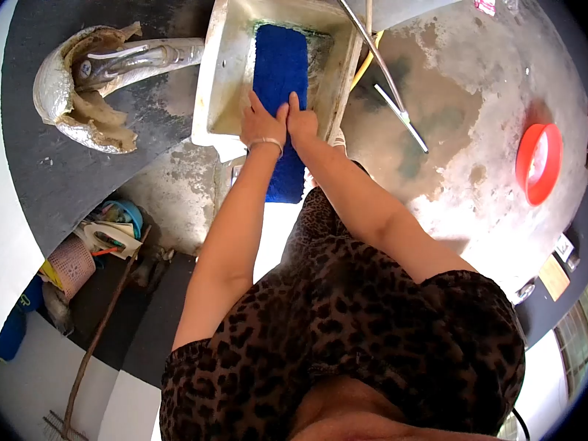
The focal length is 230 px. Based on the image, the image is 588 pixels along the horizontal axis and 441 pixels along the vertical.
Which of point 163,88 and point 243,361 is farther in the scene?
point 163,88

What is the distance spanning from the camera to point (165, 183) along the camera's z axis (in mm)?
1162

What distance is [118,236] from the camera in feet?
3.606

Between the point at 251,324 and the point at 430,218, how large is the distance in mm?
1458

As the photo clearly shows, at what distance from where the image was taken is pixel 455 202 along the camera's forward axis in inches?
49.05

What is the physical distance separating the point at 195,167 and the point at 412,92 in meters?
1.204

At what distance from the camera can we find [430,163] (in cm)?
109.4

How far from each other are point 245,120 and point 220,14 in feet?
1.072

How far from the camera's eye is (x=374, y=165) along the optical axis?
1.102 metres

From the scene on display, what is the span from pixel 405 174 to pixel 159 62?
1255mm

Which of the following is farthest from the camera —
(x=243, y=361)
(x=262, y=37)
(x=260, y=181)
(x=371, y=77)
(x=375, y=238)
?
(x=371, y=77)

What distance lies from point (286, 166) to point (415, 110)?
0.910 meters

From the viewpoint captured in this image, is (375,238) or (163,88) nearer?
(375,238)

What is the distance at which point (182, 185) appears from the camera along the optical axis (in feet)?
3.837

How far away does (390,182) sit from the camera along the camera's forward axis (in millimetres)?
1166

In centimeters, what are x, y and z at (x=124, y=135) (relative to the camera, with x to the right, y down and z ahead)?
(-13.6, -6.7, 13.4)

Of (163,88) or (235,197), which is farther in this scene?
(163,88)

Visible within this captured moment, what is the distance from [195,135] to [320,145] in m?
0.368

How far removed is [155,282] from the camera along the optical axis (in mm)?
1423

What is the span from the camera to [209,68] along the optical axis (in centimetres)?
44.7

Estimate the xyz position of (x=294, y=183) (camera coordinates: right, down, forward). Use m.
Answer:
(0.000, -0.076, 0.464)

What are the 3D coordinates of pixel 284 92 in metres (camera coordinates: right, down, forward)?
(-0.016, -0.273, 0.427)

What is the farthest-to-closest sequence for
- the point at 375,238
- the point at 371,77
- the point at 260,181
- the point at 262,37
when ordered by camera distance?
the point at 371,77, the point at 262,37, the point at 260,181, the point at 375,238
